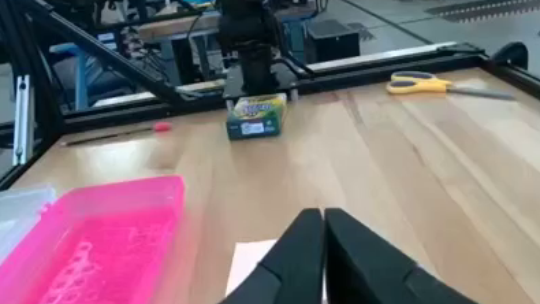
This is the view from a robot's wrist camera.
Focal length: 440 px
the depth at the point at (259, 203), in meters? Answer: 0.445m.
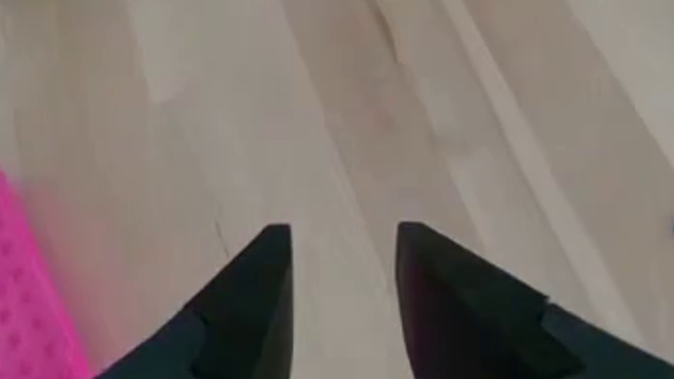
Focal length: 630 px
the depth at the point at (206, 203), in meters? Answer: 0.342m.
